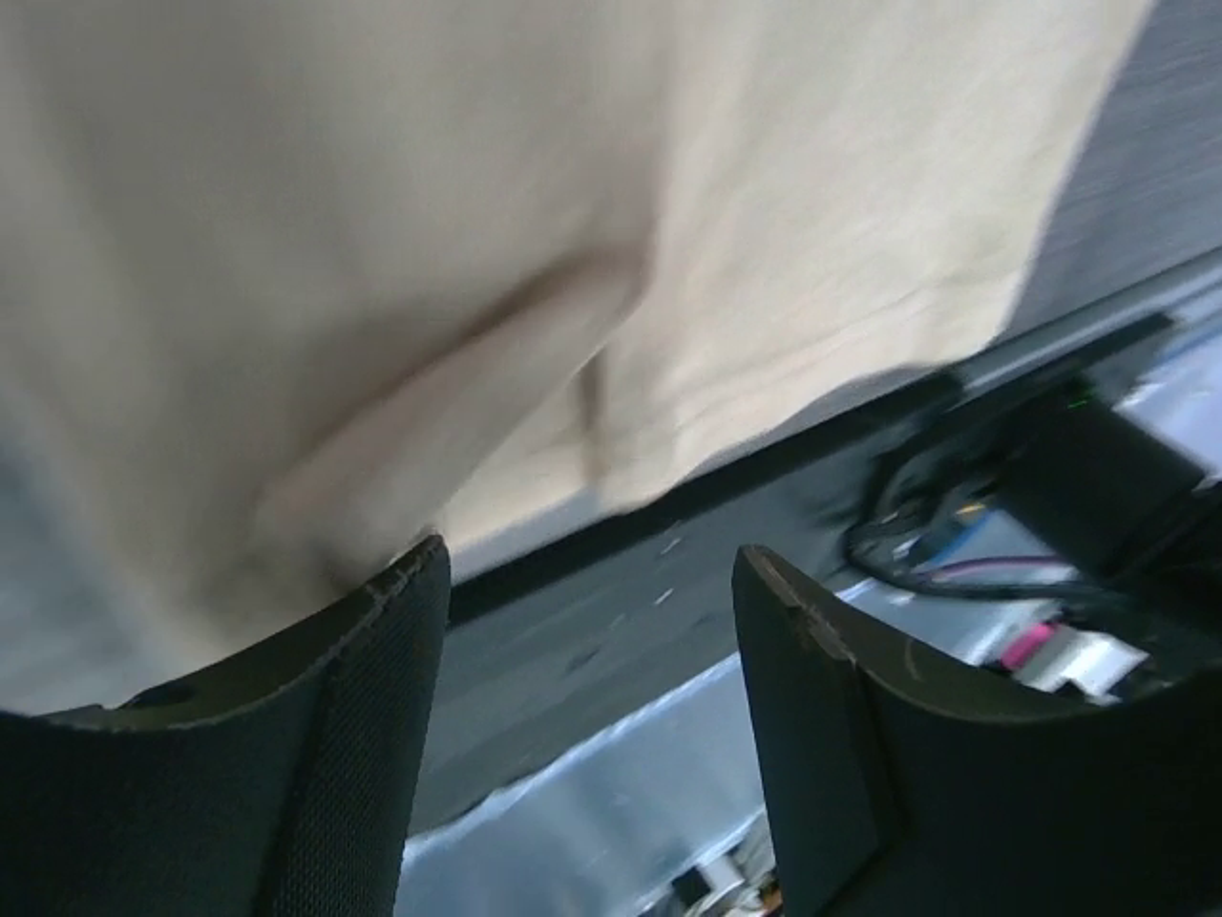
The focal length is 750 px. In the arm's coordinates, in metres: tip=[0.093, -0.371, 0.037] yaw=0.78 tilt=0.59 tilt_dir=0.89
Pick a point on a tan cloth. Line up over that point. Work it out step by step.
Tan cloth: at (363, 272)
Where the gripper would land: (533, 478)
Error right in the picture ~ -0.024 m
Error up in the picture ~ 0.061 m
Picture right, in the arm's axes = (cos(yaw), sin(yaw)) = (cos(0.78), sin(0.78)) = (0.711, 0.703)
Picture up, in the arm's axes = (-sin(yaw), cos(yaw)) = (-0.703, 0.711)
Move = error right * picture right + error up * picture up = -0.024 * (0.711, 0.703) + 0.061 * (-0.703, 0.711) = (-0.060, 0.026) m
Target = tip + move = (0.093, -0.371) + (-0.060, 0.026) = (0.033, -0.345) m
Distance to move = sqrt((-0.060)**2 + 0.026**2) = 0.065 m
Lined up before the move (within 0.02 m)? 0.065 >= 0.02, so no
